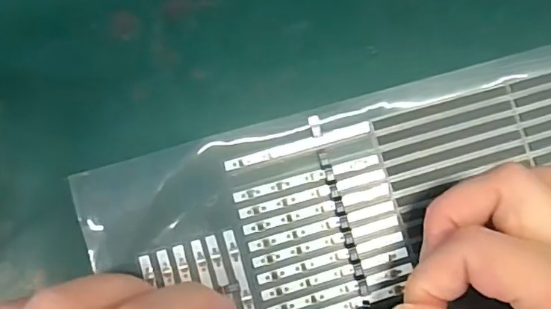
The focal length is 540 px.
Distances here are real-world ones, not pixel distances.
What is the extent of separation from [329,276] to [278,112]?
0.068 meters

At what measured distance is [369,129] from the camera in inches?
8.74

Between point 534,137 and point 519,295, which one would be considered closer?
point 519,295

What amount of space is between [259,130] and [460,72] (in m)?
0.090

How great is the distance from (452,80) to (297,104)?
68 mm

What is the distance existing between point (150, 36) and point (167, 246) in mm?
83

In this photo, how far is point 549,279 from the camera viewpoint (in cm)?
16.2

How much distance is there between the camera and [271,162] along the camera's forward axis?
0.216 m

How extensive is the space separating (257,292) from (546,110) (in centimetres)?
14.4

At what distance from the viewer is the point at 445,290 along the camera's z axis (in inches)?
7.23

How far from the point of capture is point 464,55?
0.233 meters

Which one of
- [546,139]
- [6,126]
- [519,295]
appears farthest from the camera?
[546,139]

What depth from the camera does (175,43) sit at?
0.218 metres

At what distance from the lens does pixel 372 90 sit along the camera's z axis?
22.6cm

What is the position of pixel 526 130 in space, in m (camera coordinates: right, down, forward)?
(0.107, -0.010, 0.228)

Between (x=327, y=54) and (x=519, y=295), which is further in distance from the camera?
(x=327, y=54)

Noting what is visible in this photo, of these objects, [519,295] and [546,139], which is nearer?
[519,295]

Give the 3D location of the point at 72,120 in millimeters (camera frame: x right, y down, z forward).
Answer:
(-78, -13, 211)

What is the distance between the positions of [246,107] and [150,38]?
46mm

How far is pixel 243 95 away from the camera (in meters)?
0.219

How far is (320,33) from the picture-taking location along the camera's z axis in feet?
0.739

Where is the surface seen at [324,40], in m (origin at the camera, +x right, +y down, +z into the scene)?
(0.020, -0.047, 0.225)

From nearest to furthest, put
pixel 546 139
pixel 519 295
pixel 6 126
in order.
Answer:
1. pixel 519 295
2. pixel 6 126
3. pixel 546 139
